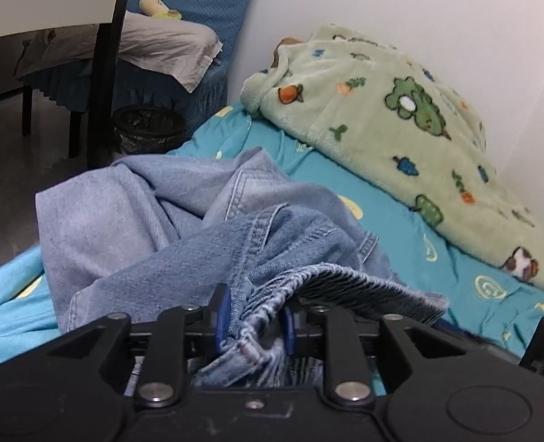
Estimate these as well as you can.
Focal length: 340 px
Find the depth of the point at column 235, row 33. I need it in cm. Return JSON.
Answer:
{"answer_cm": 108.5}
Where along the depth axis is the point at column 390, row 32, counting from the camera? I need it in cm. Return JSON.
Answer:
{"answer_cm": 103.1}
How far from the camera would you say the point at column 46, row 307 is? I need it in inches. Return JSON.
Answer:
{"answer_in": 9.4}
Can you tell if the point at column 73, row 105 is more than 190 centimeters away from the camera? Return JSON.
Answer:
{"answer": false}
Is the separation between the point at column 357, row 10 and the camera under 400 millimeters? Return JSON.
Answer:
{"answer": false}
